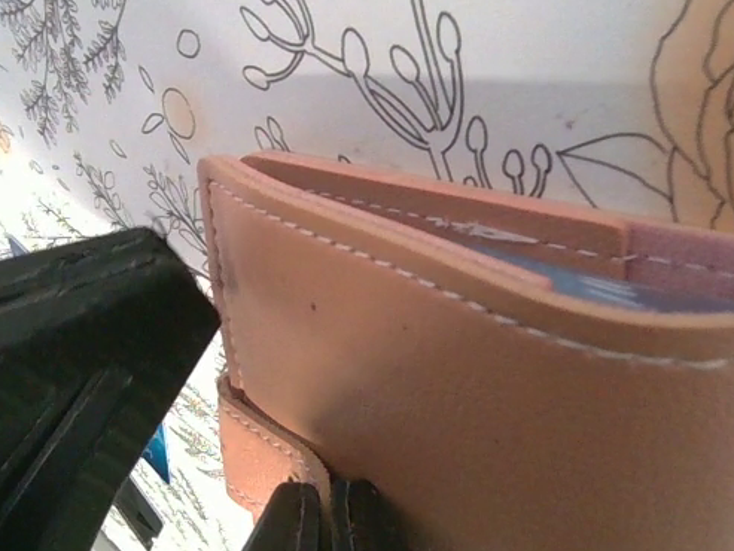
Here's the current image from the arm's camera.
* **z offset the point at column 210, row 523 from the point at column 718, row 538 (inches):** 5.1
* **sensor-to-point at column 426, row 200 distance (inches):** 2.5
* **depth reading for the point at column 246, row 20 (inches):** 2.8
